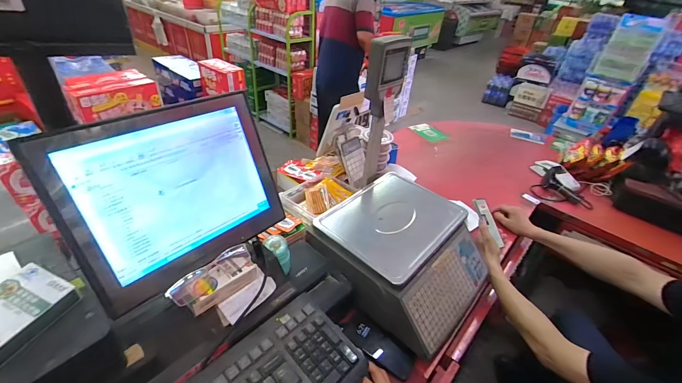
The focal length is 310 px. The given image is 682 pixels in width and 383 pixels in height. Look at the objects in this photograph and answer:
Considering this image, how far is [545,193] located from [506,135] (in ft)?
1.757

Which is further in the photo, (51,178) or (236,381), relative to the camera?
(236,381)

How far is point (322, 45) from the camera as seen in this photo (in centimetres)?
194.7

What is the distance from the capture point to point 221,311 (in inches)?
18.78

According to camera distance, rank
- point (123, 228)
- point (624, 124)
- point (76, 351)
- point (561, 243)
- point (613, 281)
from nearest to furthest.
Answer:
point (76, 351) → point (123, 228) → point (613, 281) → point (561, 243) → point (624, 124)

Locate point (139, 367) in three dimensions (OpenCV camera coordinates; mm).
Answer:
(-270, 236, 421)

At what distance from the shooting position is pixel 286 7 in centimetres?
245.8

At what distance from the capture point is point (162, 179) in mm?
447

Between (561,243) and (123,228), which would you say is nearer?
(123,228)

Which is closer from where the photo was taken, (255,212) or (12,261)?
(12,261)

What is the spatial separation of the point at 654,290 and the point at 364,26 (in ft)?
5.525

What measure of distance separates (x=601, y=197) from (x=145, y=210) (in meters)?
1.494

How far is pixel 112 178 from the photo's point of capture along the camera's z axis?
40.5cm

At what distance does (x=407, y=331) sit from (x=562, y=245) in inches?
22.60

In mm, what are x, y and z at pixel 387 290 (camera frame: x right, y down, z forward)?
(95, 202, 639)

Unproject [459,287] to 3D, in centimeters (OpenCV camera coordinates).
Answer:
(27.9, 22.7, 74.2)

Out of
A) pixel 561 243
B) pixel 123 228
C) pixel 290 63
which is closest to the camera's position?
pixel 123 228

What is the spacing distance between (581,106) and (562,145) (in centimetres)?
28.0

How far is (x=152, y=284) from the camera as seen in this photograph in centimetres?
44.3

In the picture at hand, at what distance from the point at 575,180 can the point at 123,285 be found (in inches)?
59.82

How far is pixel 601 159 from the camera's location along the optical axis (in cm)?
128.0

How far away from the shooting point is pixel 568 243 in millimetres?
884

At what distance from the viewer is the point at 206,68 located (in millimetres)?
1901
